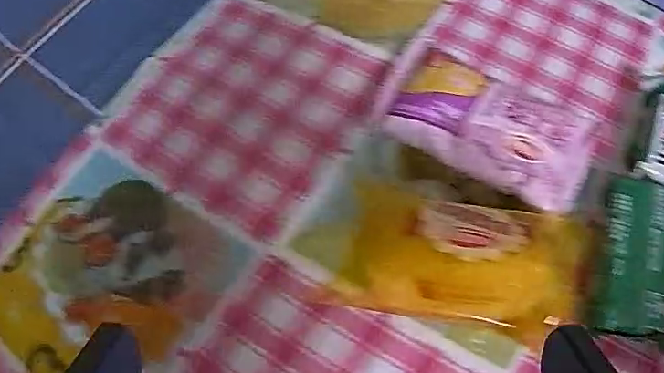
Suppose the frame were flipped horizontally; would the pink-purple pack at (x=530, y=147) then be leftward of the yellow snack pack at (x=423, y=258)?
yes

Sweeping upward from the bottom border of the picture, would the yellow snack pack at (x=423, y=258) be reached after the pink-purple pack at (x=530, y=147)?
no

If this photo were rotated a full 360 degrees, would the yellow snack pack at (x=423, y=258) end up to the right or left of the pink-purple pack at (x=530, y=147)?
left

